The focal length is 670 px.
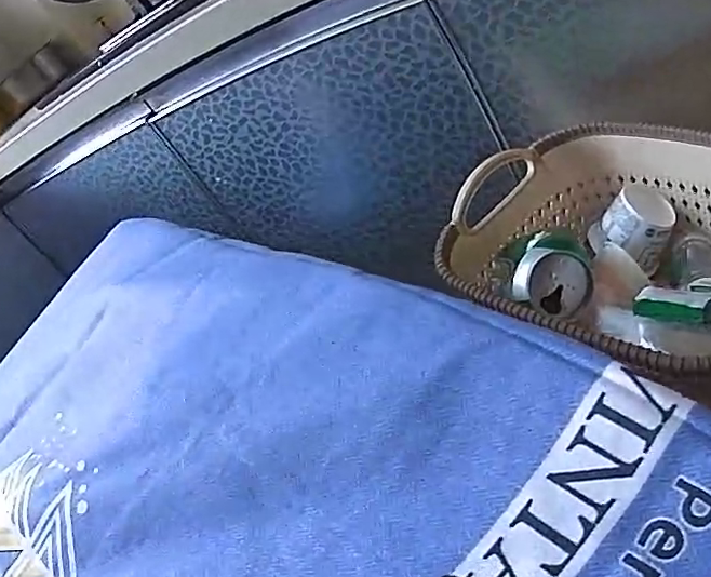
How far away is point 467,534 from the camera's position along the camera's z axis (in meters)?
0.217

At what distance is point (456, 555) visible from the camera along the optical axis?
21.3cm

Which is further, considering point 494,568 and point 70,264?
point 70,264

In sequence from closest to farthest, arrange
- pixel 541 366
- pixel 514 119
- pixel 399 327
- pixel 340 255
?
pixel 541 366 < pixel 399 327 < pixel 514 119 < pixel 340 255

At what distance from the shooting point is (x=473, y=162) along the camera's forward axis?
67.8 cm

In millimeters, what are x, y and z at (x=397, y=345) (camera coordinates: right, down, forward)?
(18, 24, 282)

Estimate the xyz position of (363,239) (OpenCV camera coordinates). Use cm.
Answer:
(1.0, -6.0, 80.5)

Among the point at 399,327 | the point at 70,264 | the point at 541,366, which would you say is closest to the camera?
the point at 541,366

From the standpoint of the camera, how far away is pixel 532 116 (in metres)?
0.620

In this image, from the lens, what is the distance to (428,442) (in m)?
0.248

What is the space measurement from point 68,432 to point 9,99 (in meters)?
1.054

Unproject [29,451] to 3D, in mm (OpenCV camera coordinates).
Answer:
(-205, 97, 373)

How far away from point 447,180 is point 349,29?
0.192 metres

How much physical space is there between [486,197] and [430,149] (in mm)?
80

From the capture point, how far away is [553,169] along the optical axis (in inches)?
22.28

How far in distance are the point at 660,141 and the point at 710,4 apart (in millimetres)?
139

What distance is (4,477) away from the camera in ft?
1.207

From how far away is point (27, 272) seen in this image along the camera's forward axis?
985 mm

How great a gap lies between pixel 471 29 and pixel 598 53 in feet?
0.378

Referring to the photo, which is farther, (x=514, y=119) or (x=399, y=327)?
(x=514, y=119)

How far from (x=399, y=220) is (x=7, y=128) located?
82.6 cm

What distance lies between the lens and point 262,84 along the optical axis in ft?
2.256

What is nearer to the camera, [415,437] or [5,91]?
[415,437]
